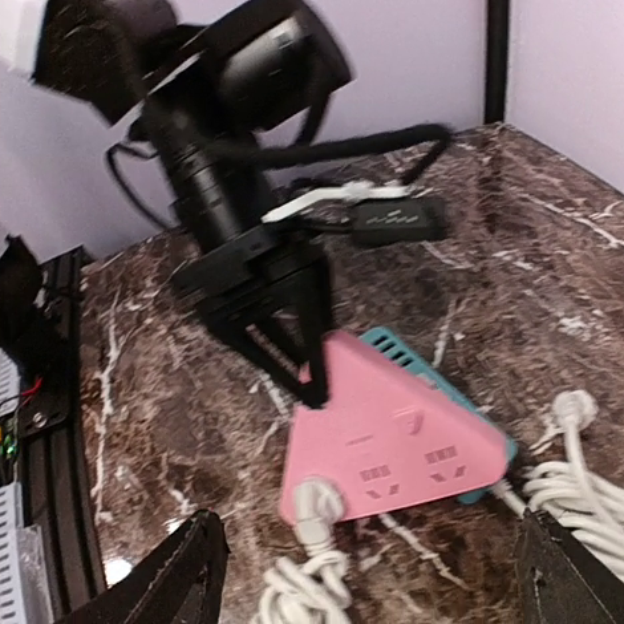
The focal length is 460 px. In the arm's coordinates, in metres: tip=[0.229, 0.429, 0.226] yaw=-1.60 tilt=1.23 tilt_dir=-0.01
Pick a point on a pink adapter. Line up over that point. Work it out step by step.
Pink adapter: at (388, 441)
Spot straight below the gripper: (395, 620)
Error right in the image ~ -0.001 m
Error up in the image ~ 0.094 m
Image right, in the arm's axes = (cos(yaw), sin(yaw)) = (cos(-1.60), sin(-1.60)) = (-0.029, -1.000)
Image up, in the arm's axes = (-sin(yaw), cos(yaw)) = (1.000, -0.029)
Move = error right * image right + error up * image up = -0.001 * (-0.029, -1.000) + 0.094 * (1.000, -0.029) = (0.094, -0.002) m
Goal = tip + move = (0.229, 0.429) + (0.094, -0.002) = (0.323, 0.427) m
Distance to move = sqrt(0.094**2 + (-0.002)**2) = 0.094 m
Lined up before the move (within 0.02 m)? 0.094 >= 0.02, so no
